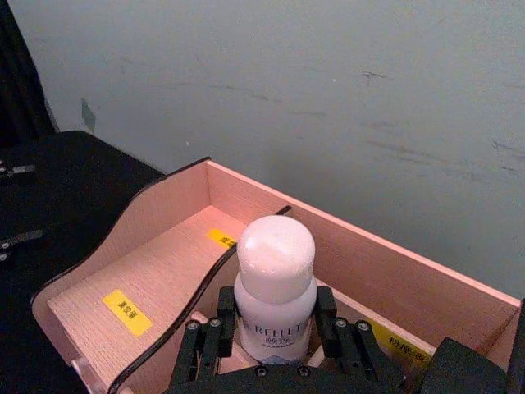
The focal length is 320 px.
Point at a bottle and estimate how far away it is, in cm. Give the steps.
Pixel: (276, 286)
Opposite edges: (234, 290), (316, 290)
Size in the image = 316 - 234 = 82 px
Actual size ~ 3.7 cm
Depth = focal length * actual size / size in the image = 320 * 3.7 / 82 = 14.4 cm
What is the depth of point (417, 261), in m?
0.211
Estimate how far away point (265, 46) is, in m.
0.330
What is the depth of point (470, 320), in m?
0.203
